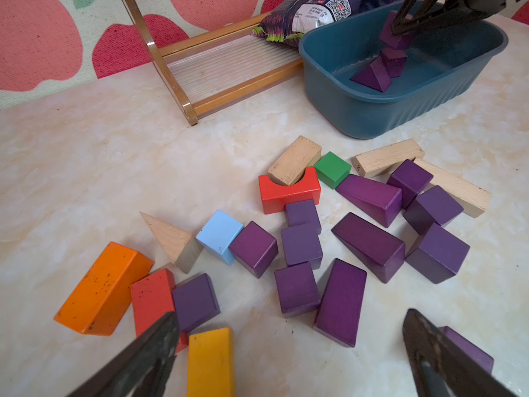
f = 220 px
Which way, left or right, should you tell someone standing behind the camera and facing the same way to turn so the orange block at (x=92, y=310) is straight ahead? left
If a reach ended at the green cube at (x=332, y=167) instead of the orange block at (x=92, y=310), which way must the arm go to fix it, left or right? left
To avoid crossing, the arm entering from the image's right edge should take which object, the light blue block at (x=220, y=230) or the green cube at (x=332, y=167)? the green cube
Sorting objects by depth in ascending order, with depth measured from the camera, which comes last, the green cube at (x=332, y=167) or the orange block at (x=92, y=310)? the green cube
